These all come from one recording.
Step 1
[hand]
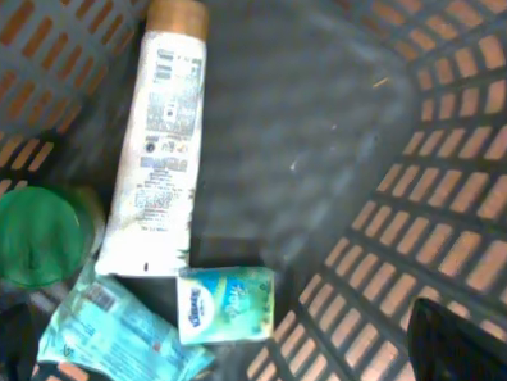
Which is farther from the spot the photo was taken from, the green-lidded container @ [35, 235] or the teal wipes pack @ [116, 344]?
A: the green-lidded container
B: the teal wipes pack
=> B
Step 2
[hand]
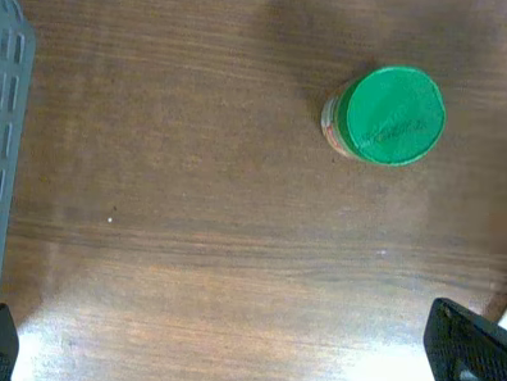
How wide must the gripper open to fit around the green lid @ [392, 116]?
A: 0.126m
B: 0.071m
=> B
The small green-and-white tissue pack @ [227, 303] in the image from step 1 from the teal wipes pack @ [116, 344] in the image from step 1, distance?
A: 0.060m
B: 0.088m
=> B
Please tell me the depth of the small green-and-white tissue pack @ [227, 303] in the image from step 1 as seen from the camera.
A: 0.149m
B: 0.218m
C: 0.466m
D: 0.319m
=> D
